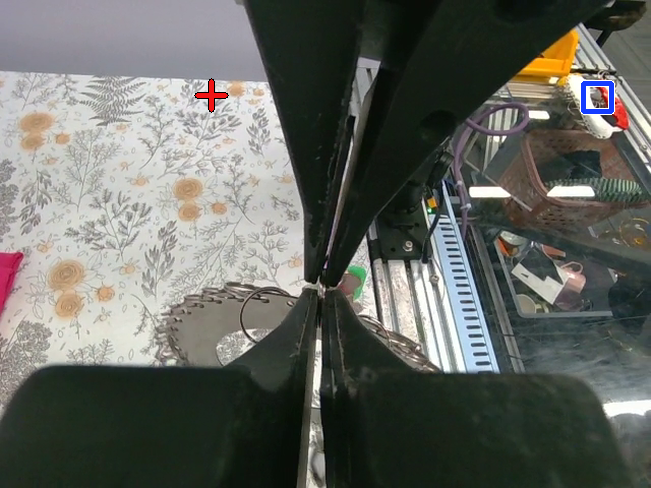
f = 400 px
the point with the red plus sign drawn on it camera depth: 66 centimetres
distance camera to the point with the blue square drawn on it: 74 centimetres
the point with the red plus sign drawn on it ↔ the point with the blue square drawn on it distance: 71 centimetres
